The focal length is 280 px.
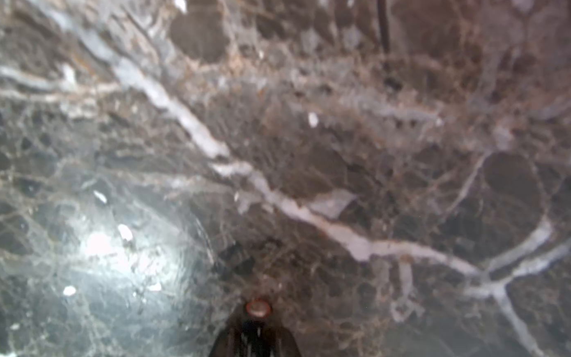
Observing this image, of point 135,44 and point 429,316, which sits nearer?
point 135,44

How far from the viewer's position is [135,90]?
0.246 feet

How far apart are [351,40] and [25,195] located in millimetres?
106

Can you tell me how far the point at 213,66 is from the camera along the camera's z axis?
76 millimetres

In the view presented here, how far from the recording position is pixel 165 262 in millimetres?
86

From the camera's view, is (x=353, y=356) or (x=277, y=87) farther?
(x=353, y=356)

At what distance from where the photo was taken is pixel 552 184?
0.306 ft

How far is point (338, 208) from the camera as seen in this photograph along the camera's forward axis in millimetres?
88

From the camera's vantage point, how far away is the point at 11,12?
68mm

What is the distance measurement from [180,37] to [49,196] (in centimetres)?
6.1

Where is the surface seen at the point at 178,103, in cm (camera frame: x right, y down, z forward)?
(-3.1, -2.0, 7.7)

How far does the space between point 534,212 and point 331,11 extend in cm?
8.4

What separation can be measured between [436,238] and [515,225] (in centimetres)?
2.4

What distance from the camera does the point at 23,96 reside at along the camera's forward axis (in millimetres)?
72

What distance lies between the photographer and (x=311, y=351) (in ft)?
0.319

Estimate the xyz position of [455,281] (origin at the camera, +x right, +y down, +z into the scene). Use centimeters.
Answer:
(5.5, 3.2, 9.7)

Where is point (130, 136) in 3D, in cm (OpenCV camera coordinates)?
(-4.6, -1.2, 7.7)

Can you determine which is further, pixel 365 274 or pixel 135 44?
pixel 365 274

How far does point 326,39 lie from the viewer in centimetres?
7.8

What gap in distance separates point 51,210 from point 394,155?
10.7cm

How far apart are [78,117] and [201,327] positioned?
0.074 meters
